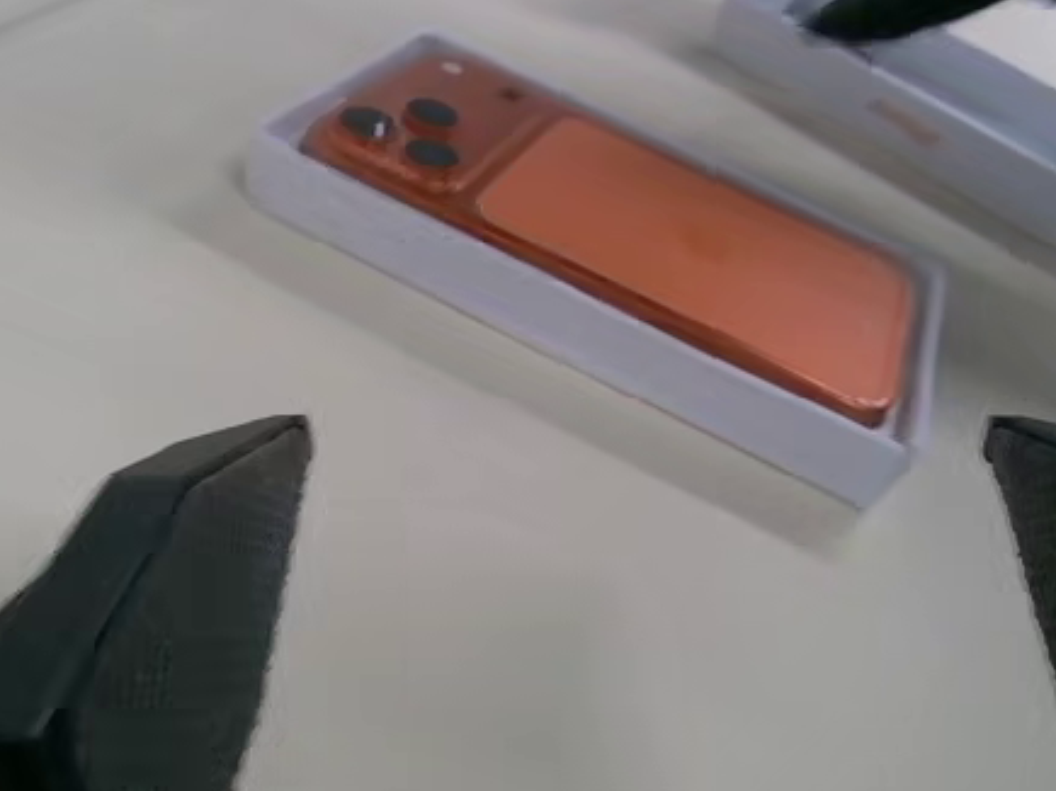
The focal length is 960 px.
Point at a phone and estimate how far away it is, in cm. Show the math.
Position in the image: (799, 304)
Edge pixels: (354, 91), (906, 354)
Size in pixels = √((906 - 354)² + (354 - 91)²) = 611 px
Real size ≈ 15.4 cm
Distance = focal length · real size / size in pixels = 960 · 15.4 / 611 = 24.2 cm
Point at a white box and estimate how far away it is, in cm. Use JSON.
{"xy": [855, 462], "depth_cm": 21.0}
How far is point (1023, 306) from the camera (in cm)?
31.4
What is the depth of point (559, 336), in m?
0.22
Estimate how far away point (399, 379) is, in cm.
20.5
